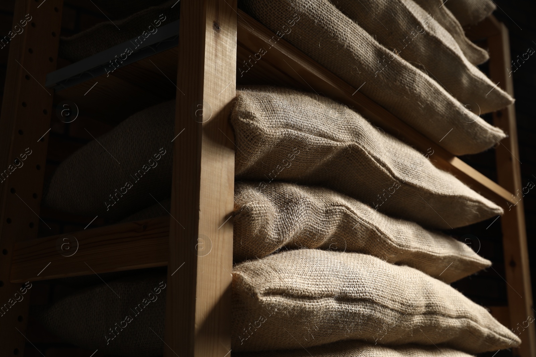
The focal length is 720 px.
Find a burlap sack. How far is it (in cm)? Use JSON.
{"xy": [333, 230], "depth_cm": 131.9}
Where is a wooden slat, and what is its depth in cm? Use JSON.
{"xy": [348, 96], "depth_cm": 139.9}
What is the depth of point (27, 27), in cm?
145.1
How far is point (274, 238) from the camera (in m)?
1.187
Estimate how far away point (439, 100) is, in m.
1.608
